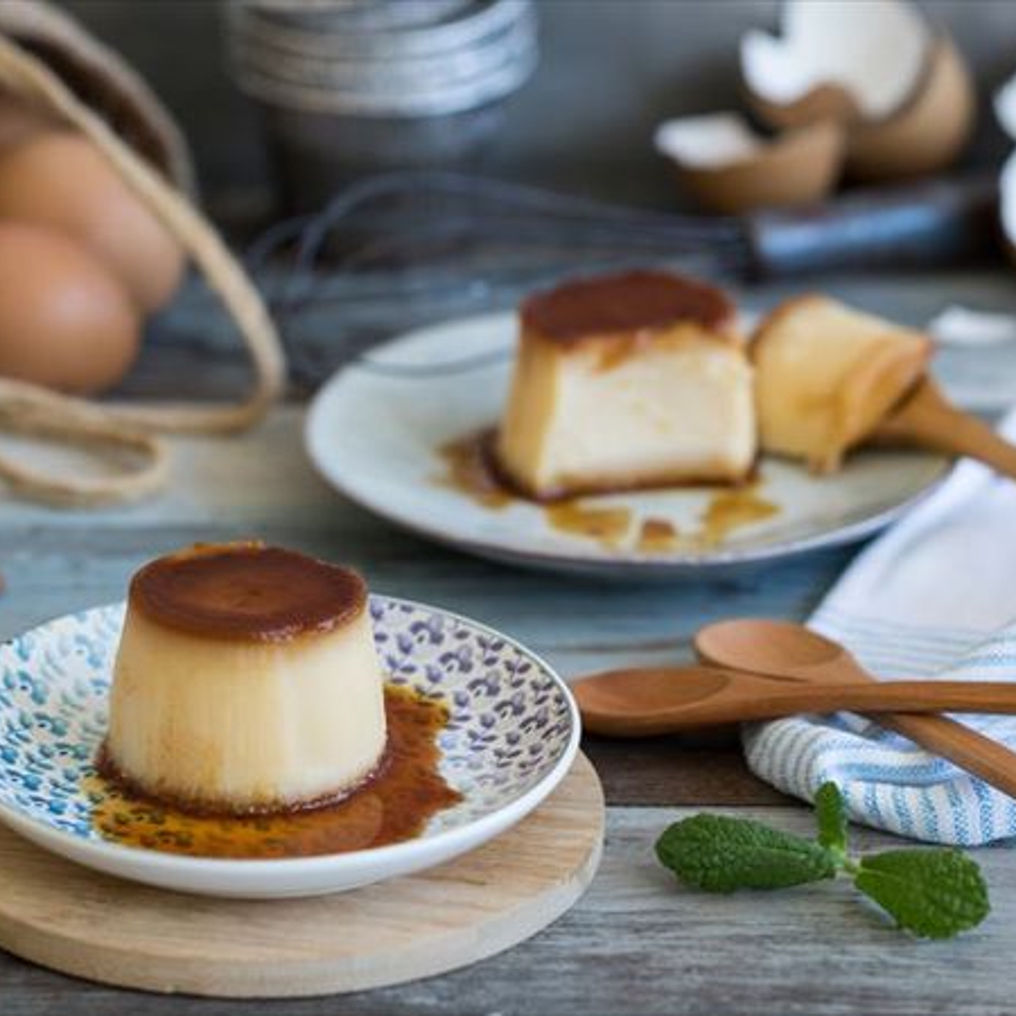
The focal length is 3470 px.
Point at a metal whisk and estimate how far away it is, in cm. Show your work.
Pixel: (552, 240)
Edges: (260, 274), (992, 213)
Size in the image = sqrt((992 - 260)**2 + (274 - 213)**2) = 735 px
Real size ~ 25.7 cm
Distance = focal length * real size / size in the image = 3470 * 25.7 / 735 = 121.3 cm
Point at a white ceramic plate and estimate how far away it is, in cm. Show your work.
Pixel: (470, 391)
Edges: (308, 418), (895, 518)
Size in the image = sqrt((895 - 308)**2 + (518 - 418)**2) = 595 px
Real size ~ 16.9 cm
Distance = focal length * real size / size in the image = 3470 * 16.9 / 595 = 98.6 cm
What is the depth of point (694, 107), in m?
1.290
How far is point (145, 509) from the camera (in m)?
1.004
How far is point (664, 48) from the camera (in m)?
1.281
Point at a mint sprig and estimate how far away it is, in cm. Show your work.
Pixel: (827, 856)
Edges: (660, 836), (987, 897)
Size in the image = sqrt((987 - 660)**2 + (897 - 836)**2) = 333 px
Real size ~ 7.5 cm
Distance = focal length * real size / size in the image = 3470 * 7.5 / 333 = 78.2 cm
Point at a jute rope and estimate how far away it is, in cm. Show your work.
Pixel: (95, 416)
Edges: (37, 59), (127, 497)
Size in the image = sqrt((127 - 37)**2 + (497 - 59)**2) = 447 px
Real size ~ 13.6 cm
Distance = focal length * real size / size in the image = 3470 * 13.6 / 447 = 105.6 cm
